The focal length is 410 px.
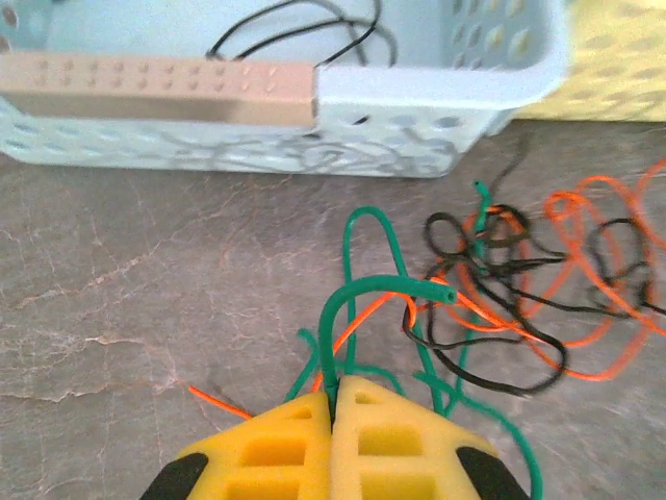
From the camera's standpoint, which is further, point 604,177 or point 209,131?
point 604,177

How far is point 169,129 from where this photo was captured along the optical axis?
13.9cm

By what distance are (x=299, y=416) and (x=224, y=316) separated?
0.101m

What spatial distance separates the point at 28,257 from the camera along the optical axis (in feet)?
0.578

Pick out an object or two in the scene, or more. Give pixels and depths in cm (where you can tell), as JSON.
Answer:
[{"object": "blue basket", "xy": [437, 125], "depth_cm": 13.1}, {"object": "cables", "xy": [500, 282]}, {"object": "green cable", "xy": [385, 282]}]

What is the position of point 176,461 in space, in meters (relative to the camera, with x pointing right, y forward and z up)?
(-0.023, 0.063, -0.032)

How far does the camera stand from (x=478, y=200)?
0.601 feet

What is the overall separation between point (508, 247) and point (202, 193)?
0.450 ft

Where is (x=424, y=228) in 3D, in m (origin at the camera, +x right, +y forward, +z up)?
(0.042, 0.180, 0.010)

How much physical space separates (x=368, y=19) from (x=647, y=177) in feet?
0.493

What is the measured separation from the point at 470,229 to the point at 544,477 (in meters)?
0.102

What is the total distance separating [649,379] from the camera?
0.166 meters

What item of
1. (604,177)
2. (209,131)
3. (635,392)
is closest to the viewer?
(209,131)

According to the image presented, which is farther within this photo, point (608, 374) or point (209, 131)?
point (608, 374)

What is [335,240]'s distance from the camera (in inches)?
7.03

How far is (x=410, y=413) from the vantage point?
75 mm

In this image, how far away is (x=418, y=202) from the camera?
18.3 centimetres

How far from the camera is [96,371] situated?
0.166 metres
